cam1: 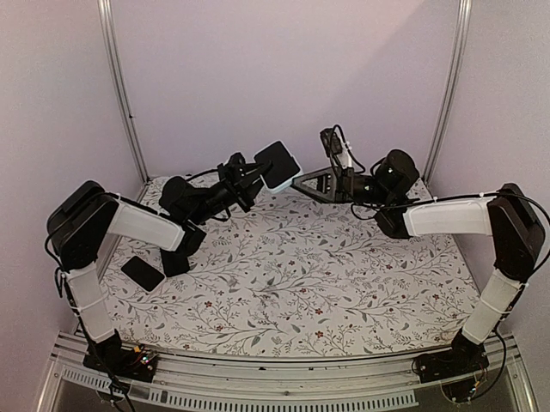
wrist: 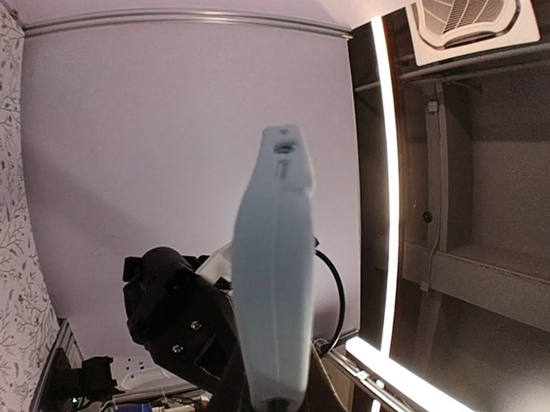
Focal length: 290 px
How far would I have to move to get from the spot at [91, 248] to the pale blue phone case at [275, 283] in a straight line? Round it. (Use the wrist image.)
71 cm
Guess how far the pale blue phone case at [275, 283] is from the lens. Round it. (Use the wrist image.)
5 cm
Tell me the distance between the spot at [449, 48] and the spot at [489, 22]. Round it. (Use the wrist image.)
36 cm
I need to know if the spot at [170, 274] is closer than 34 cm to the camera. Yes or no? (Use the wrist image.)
yes
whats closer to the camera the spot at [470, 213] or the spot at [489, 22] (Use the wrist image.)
the spot at [489, 22]
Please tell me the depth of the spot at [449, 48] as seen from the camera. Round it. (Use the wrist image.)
151 cm
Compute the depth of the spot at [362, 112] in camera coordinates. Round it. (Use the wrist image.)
279 cm
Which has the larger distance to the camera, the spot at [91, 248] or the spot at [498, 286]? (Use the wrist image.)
the spot at [498, 286]
